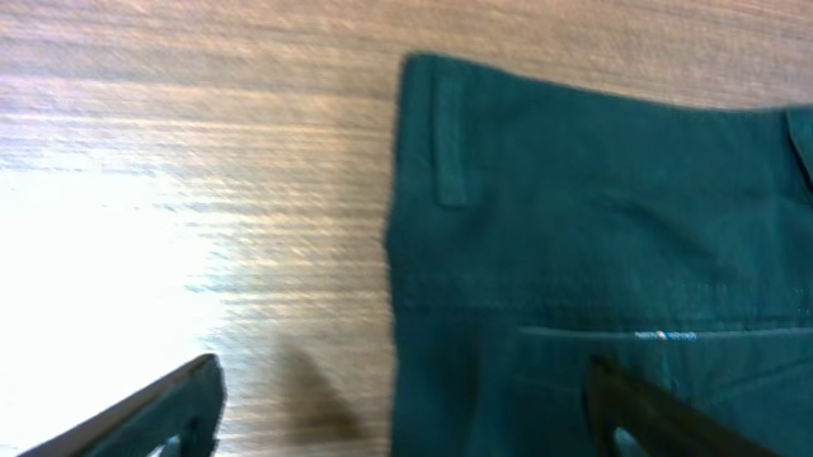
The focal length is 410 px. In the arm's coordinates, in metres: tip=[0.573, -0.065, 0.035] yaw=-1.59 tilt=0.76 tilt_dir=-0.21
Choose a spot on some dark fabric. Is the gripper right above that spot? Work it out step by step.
Dark fabric: pixel (600, 234)
Spot straight below the gripper: (381, 368)
Error right in the image ≈ 0.085 m
Error up in the image ≈ 0.051 m
Image right, in the arm's axes = (cos(yaw), sin(yaw)) = (cos(-1.59), sin(-1.59)) = (-0.019, -1.000)
Image up, in the arm's axes = (-sin(yaw), cos(yaw)) = (1.000, -0.019)
Move = error right × image right + error up × image up = 0.085 × (-0.019, -1.000) + 0.051 × (1.000, -0.019) = (0.049, -0.086) m
Goal = tip + move = (0.573, -0.065) + (0.049, -0.086) = (0.622, -0.151) m
Length of the move = √(0.049² + (-0.086)²) = 0.099 m
Lined up (within 0.02 m)? 0.099 ≥ 0.02, so no
